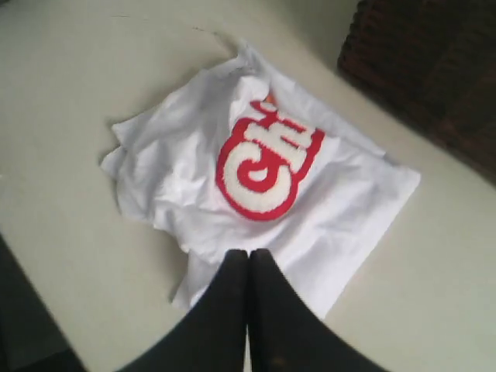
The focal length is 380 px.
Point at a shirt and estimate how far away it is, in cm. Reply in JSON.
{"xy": [179, 178], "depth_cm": 36.7}
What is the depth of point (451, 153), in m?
0.427
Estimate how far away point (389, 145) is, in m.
0.444
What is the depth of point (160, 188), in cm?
36.5
